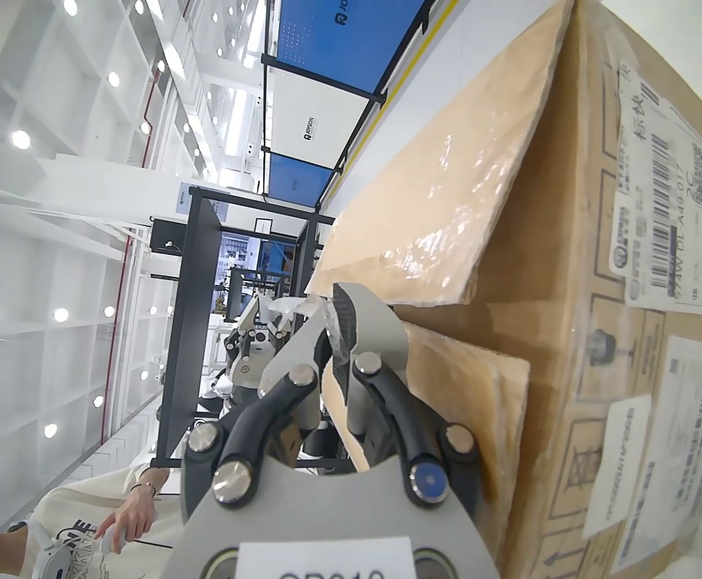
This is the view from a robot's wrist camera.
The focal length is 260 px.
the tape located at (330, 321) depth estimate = 10.8 cm
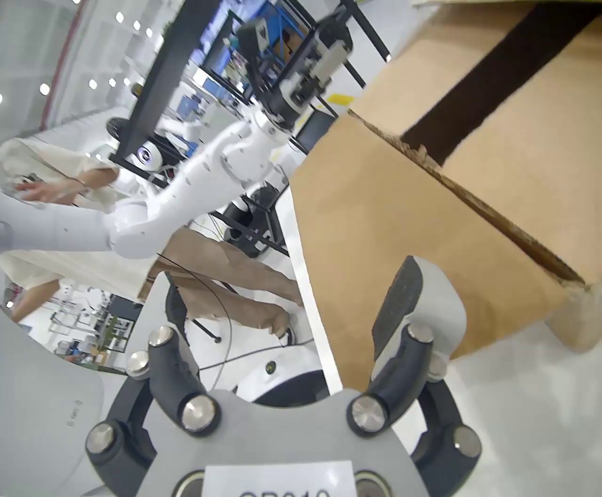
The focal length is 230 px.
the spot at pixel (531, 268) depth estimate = 10.2 cm
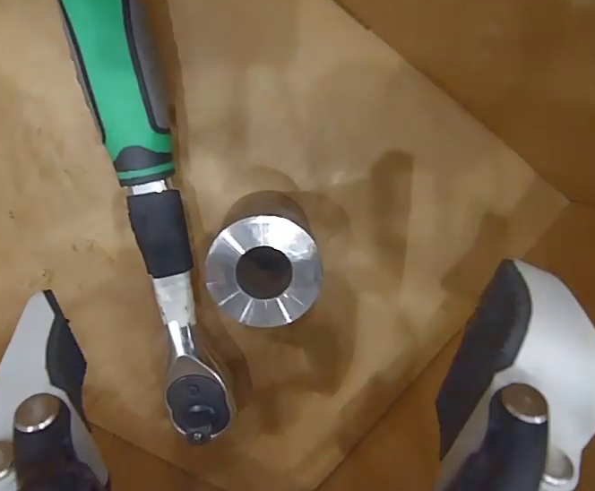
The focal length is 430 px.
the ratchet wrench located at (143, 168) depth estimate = 15.6 cm
